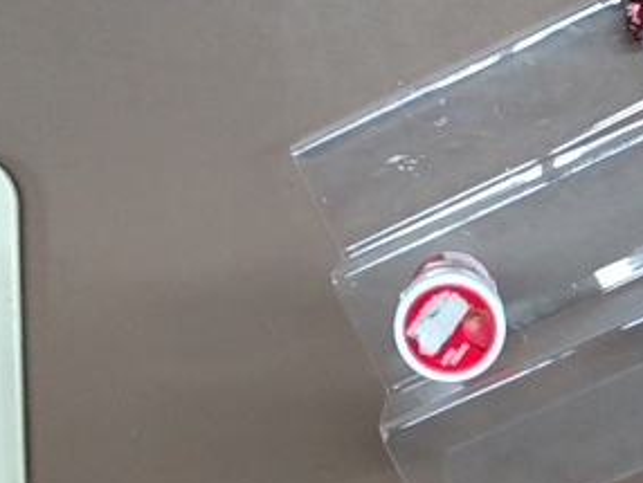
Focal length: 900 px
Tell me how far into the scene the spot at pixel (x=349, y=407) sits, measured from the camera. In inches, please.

23.5 in

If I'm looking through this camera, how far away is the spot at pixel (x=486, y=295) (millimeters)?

398 mm

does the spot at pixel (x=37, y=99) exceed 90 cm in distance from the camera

No

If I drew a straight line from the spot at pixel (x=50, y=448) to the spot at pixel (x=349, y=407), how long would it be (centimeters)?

20.6 cm

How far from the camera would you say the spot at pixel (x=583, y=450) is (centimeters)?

51.5 cm

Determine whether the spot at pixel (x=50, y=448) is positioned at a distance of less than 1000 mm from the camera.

Yes

